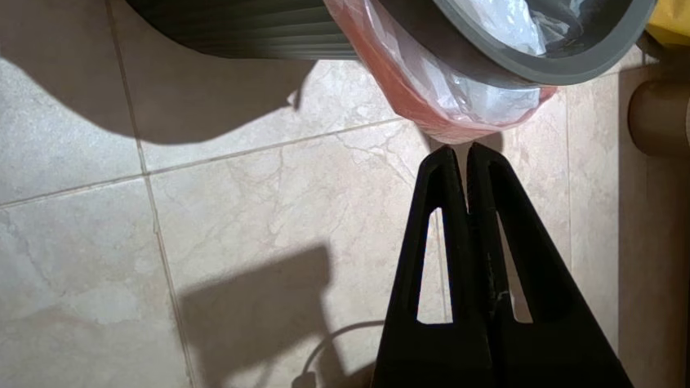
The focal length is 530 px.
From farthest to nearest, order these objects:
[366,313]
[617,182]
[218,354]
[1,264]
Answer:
1. [617,182]
2. [366,313]
3. [218,354]
4. [1,264]

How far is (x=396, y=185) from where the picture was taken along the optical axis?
0.573 m

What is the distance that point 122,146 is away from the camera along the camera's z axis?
405 mm

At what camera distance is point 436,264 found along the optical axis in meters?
0.653

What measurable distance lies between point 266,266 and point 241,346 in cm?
7.2

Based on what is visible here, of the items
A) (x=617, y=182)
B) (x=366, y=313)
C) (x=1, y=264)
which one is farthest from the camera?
(x=617, y=182)

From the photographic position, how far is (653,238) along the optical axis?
99.3cm

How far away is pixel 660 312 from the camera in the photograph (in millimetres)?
1055

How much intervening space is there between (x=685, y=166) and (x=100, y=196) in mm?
1126

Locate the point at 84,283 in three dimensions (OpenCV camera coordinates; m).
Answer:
(-0.183, 0.063, 0.401)

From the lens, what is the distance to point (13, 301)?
0.378m

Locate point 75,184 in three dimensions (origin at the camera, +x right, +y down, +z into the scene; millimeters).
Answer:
(-184, -7, 390)

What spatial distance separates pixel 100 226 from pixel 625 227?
2.802ft

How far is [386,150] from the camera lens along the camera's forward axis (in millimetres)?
561

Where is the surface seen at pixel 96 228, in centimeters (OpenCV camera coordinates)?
(-17.5, 2.4, 40.1)

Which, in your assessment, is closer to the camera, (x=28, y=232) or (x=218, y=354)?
(x=28, y=232)

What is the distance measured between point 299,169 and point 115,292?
0.581 ft

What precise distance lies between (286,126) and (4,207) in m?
0.211

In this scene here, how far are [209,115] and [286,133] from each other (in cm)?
7.0

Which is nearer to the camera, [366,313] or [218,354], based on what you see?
[218,354]

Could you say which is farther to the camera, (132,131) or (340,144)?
(340,144)

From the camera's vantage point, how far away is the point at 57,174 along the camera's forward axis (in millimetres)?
383

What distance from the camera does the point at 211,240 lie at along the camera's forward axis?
0.453 metres
